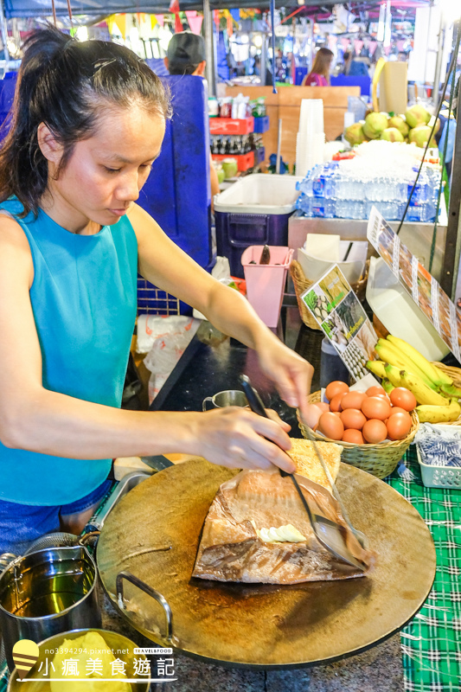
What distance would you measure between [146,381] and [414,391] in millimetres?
1642

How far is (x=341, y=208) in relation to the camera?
2.75 metres

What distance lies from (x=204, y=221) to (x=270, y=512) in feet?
5.79

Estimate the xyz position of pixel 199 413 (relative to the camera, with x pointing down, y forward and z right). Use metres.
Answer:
(0.11, 0.91, -0.05)

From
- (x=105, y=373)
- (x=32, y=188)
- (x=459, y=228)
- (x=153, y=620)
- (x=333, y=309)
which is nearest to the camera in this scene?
(x=153, y=620)

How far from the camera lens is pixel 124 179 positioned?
1003 millimetres

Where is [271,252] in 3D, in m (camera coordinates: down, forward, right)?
(-0.43, 2.52, 0.18)

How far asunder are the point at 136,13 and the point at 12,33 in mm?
1282

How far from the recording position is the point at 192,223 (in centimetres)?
262

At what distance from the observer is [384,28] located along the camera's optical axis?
7.03 m

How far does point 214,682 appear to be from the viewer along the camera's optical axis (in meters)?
0.91

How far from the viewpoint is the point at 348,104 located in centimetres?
646

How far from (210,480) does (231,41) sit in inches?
467

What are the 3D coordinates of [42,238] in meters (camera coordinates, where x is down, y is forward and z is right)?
(-0.22, 1.13, -0.38)

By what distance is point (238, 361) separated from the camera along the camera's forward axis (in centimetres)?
213

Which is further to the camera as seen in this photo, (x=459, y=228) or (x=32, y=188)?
(x=459, y=228)

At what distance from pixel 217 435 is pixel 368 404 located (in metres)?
0.73

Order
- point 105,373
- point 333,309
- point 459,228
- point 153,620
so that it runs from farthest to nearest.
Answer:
1. point 459,228
2. point 333,309
3. point 105,373
4. point 153,620

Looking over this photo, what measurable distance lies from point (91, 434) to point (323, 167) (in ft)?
7.81

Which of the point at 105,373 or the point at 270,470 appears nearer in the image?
the point at 270,470

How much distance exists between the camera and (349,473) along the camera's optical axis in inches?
50.0

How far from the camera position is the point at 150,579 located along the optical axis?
3.23ft

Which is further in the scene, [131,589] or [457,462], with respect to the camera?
[457,462]
